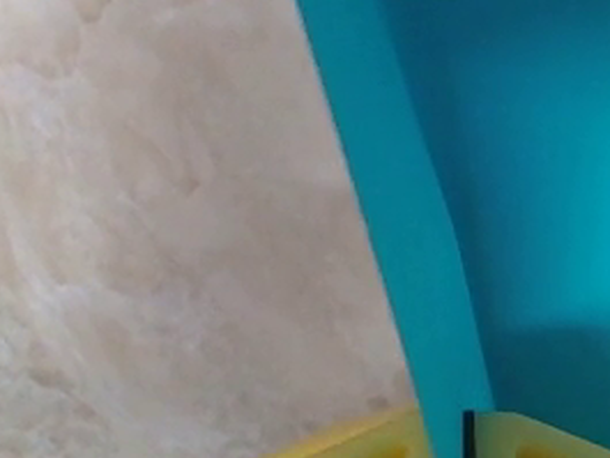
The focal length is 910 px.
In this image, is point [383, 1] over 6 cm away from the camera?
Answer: Yes
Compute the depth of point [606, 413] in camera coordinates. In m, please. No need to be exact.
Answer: 0.15 m
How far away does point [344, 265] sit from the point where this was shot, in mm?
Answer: 196 mm
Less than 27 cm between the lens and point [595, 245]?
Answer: Yes
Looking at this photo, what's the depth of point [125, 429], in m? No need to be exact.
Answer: 0.36 m
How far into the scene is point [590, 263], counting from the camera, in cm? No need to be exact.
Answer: 14 cm
